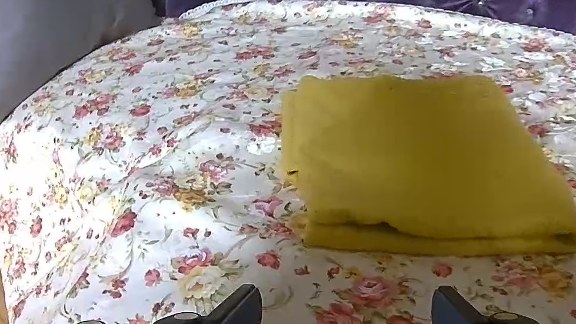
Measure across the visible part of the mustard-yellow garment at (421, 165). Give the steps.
Real span ≈ 20.7 cm
Edges: (280, 164), (553, 166)
Apparent span = √((553 − 280)² + (166 − 164)²) = 273 px
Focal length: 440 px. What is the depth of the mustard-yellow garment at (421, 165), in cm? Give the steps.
Distance from the camera = focal length × real span ÷ apparent span = 440 × 20.7 ÷ 273 = 33.4 cm
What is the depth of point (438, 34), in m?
0.61
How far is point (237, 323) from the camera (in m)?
0.12
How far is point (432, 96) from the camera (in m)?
0.39
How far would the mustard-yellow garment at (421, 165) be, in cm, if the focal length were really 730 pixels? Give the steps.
Distance from the camera = focal length × real span ÷ apparent span = 730 × 20.7 ÷ 273 = 55.4 cm
